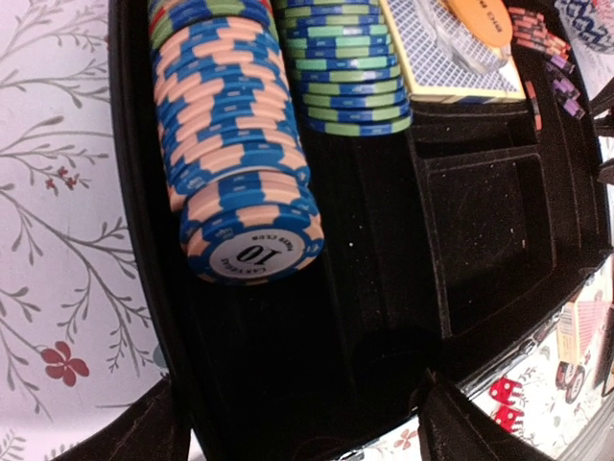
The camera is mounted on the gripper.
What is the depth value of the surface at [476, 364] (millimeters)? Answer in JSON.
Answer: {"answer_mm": 109}
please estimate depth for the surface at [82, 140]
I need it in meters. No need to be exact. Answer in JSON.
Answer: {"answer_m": 0.10}
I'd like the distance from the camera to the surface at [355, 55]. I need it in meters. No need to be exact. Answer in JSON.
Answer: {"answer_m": 0.09}
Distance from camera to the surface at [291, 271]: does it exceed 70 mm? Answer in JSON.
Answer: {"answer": true}
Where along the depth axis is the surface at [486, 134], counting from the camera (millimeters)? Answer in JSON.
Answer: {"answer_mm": 145}
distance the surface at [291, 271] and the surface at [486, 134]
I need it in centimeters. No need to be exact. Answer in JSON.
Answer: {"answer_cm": 13}
